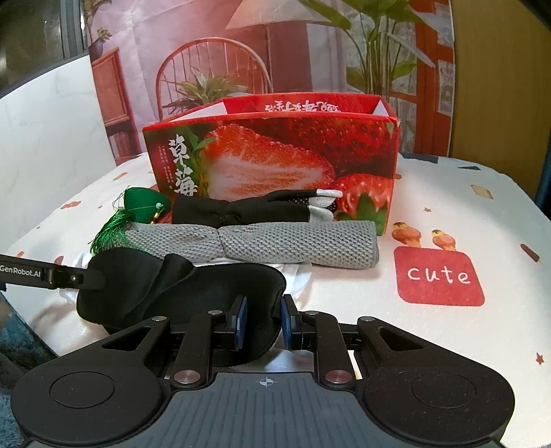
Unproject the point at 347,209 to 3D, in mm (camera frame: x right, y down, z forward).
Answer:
(90, -33, 265)

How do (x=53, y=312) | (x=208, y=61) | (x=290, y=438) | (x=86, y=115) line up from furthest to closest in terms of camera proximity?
(x=86, y=115), (x=208, y=61), (x=53, y=312), (x=290, y=438)

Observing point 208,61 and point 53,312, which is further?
point 208,61

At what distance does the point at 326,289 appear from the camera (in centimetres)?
22.0

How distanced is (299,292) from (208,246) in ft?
0.32

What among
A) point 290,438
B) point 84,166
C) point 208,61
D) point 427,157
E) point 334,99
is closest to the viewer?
point 290,438

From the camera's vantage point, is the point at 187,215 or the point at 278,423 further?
the point at 187,215

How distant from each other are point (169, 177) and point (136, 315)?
0.23 m

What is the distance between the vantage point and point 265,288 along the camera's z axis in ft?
0.47

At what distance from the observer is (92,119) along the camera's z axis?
3.137 feet

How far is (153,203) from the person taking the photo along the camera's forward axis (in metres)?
0.34

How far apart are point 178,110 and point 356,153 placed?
2.452 feet

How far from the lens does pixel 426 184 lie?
361 millimetres

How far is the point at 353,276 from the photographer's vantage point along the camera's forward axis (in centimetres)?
22.8

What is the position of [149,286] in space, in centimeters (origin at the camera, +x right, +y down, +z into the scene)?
(-8.1, 3.2, 16.8)

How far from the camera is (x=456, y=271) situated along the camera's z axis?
209 millimetres

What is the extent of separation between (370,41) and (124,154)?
3.259 ft

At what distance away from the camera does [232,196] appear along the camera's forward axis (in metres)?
0.31

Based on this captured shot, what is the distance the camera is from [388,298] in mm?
201

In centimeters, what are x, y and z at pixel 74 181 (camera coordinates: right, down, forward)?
(-95.0, -29.3, 101.6)

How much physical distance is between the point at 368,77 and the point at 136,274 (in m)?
0.68

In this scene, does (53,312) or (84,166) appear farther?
(84,166)

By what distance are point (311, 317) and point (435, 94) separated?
0.71m
